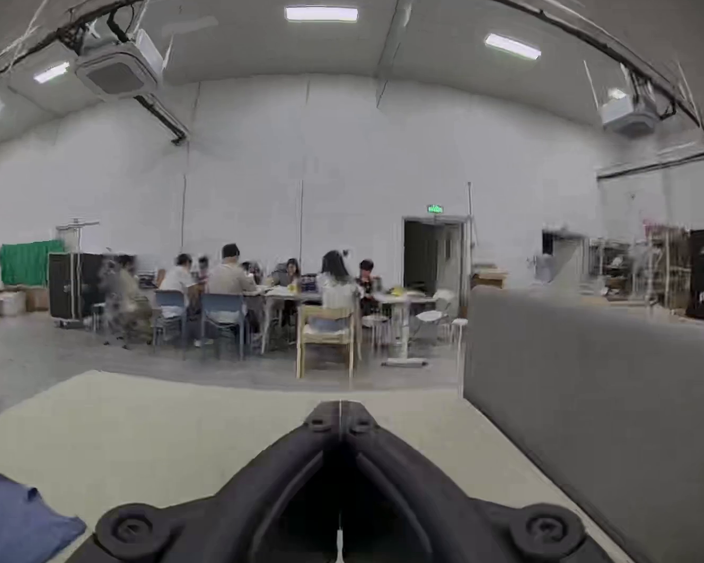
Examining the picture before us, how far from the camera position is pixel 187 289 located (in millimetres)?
3248

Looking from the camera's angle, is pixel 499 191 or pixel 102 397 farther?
pixel 499 191

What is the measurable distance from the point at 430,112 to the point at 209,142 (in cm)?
505.7

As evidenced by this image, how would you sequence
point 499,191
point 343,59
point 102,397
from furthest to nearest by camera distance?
point 499,191
point 343,59
point 102,397

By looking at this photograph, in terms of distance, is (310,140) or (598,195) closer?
(310,140)

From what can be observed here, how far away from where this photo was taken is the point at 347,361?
11.256 ft

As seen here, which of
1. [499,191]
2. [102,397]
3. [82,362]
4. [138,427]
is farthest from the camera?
[499,191]

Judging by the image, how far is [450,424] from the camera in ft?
3.40

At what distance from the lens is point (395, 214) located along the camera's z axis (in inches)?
243.87

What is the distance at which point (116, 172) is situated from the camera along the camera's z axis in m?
5.45

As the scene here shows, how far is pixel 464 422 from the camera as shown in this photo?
1048mm

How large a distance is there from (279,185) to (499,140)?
211.73 inches

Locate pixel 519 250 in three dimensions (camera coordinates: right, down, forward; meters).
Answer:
(4.029, -0.740, 6.551)

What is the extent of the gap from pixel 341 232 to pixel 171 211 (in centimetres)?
375.6

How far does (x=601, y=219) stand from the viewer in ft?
22.50

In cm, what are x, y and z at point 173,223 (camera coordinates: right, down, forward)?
(-384.3, -126.1, 570.0)

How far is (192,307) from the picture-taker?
3.36 meters

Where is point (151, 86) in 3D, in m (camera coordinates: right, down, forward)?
(-2.478, -2.457, 2.685)

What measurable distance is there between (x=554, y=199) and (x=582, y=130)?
2.93m

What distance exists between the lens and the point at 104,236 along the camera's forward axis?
216.58 inches

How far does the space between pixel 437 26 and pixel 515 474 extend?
6.40 meters

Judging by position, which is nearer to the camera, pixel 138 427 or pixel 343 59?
pixel 138 427

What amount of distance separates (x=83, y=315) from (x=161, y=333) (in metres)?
1.83
